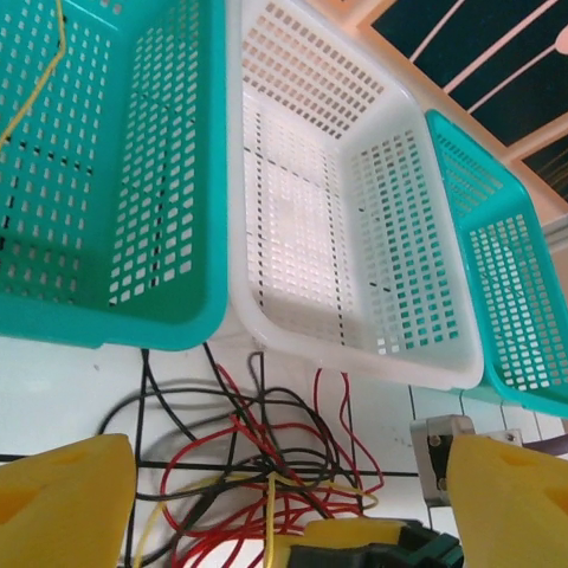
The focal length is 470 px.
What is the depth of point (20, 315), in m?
0.178
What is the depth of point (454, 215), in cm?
47.9
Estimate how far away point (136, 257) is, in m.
0.293
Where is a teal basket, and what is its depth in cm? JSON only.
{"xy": [536, 369], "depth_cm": 60.1}
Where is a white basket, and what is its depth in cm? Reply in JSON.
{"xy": [347, 269], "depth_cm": 49.8}
